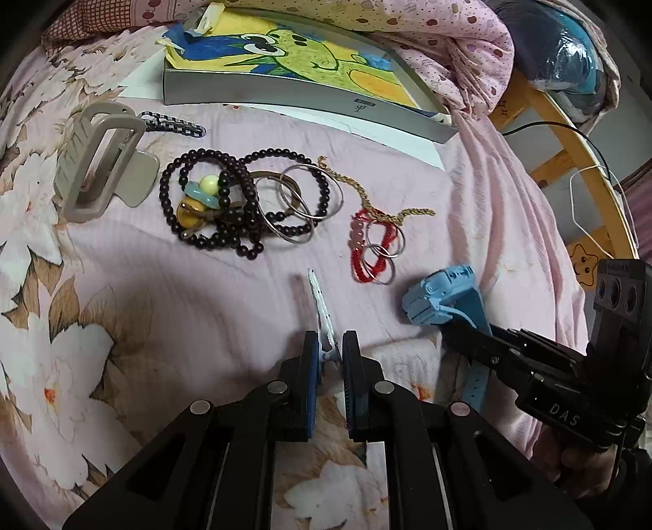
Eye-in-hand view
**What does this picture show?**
A black gripper is holding a slim silvery clip above a floral bedspread scattered with bracelets, rings and hair clips, with a cartoon-decorated box behind them.

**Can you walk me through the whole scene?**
Black gripper jaws hold a slim silvery clip over a pink floral bedspread, where beaded bracelets, metal rings, a gold chain and hair clips are laid out. Behind them is a box with a yellow and green cartoon picture, next to bunched-up dotted fabric. On the right, another black device with a light blue tip reaches in, with wooden bars behind it.

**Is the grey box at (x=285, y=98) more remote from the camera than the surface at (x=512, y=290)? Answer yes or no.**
No

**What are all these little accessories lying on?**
A pink floral bedspread

